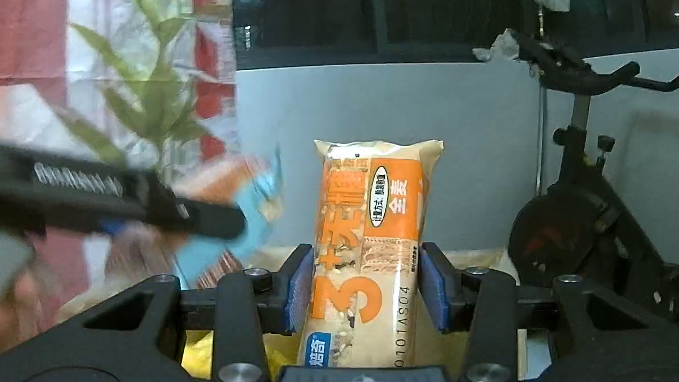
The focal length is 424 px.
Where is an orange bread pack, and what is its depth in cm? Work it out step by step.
Location: (369, 257)
Edges: (314, 248), (418, 257)
Apparent size = sqrt((418 - 314)^2 + (257 - 248)^2) = 104 px
Physical size ≈ 3.2 cm
Distance from the camera = focal length * physical size / apparent size = 424 * 3.2 / 104 = 13.0 cm
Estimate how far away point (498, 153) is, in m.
1.50
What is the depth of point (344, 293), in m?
0.12
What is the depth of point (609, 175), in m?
1.32
